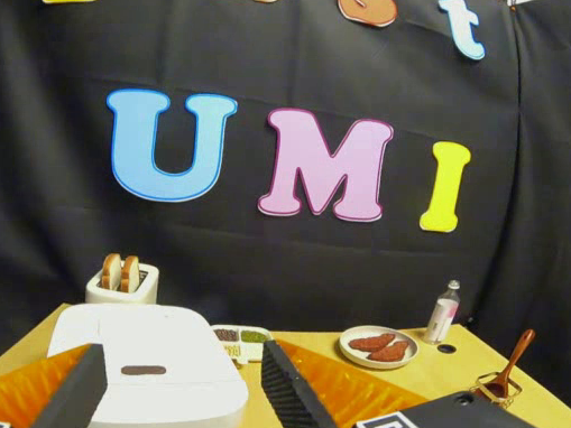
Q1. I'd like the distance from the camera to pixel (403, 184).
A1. 98.1 cm.

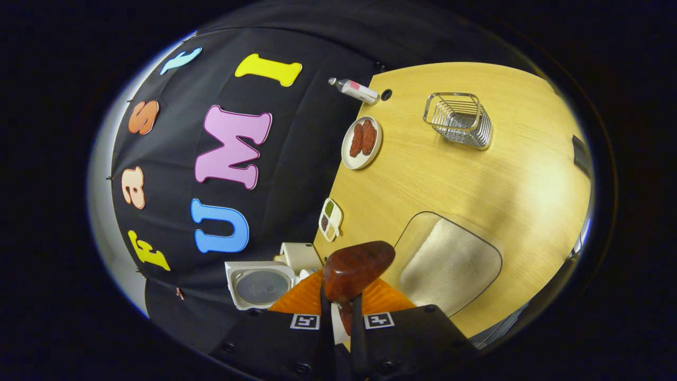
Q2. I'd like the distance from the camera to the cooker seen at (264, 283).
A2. 42.2 cm.

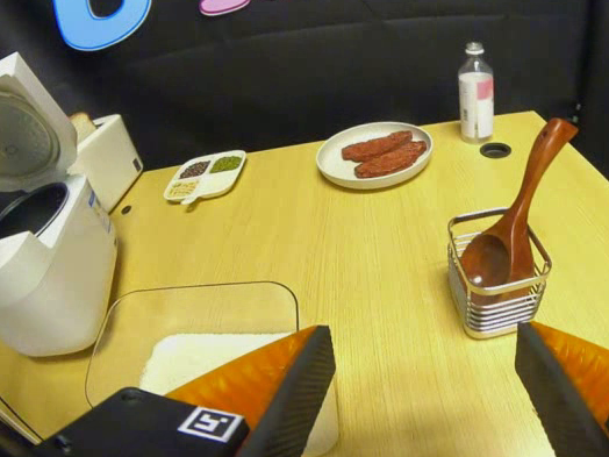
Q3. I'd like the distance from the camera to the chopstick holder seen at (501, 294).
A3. 26.8 cm.

